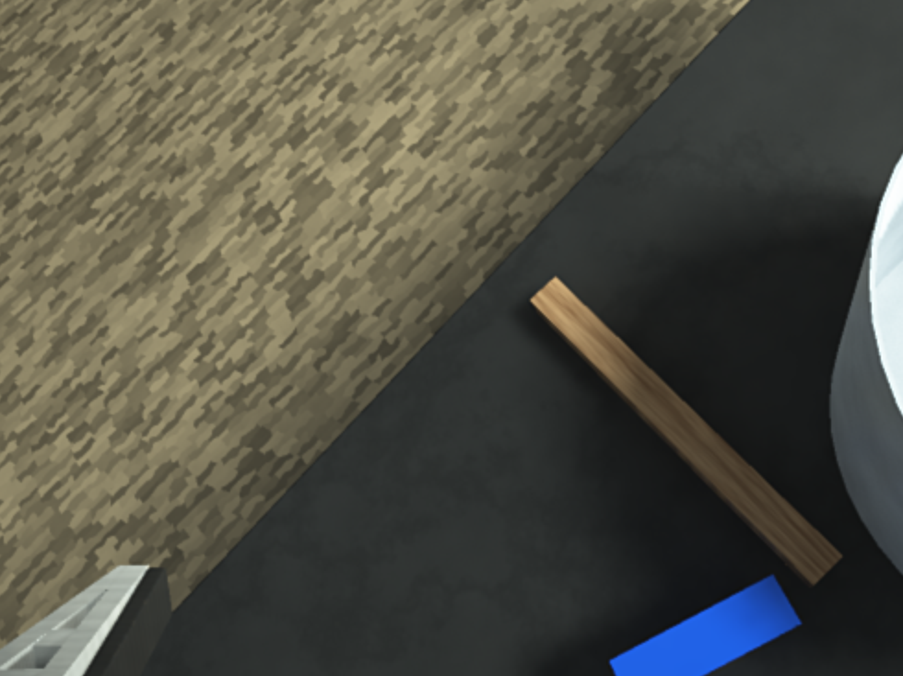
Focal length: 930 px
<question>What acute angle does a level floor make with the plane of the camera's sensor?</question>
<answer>24°</answer>
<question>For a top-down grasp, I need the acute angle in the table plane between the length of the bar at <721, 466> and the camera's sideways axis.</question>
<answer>50°</answer>
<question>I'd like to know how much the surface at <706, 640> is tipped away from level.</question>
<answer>0°</answer>
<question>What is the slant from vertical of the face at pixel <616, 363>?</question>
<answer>90°</answer>
